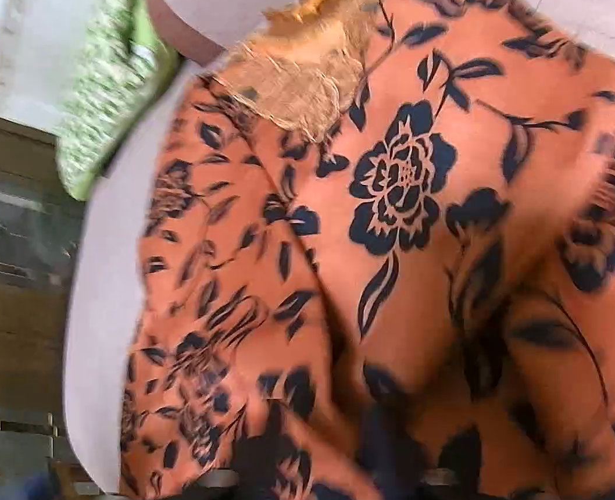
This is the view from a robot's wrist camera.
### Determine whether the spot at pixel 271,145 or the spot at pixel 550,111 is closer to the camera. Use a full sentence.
Depth-wise, of the spot at pixel 271,145 and the spot at pixel 550,111, the nearer is the spot at pixel 550,111.

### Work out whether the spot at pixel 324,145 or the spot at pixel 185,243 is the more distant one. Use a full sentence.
Between the spot at pixel 324,145 and the spot at pixel 185,243, the one lying at greater depth is the spot at pixel 185,243.

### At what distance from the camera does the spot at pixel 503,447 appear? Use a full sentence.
Seen from the camera, the spot at pixel 503,447 lies at a depth of 10.5 cm.

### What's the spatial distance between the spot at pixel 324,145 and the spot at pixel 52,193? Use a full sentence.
Taking depth into account, the spot at pixel 324,145 and the spot at pixel 52,193 are 126.3 cm apart.

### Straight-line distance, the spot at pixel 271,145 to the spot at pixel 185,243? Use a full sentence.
distance from the spot at pixel 271,145 to the spot at pixel 185,243 is roughly 10.9 cm

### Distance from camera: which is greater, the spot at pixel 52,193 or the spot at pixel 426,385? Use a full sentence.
Of the pair the spot at pixel 52,193 and the spot at pixel 426,385, the one farther out is the spot at pixel 52,193.

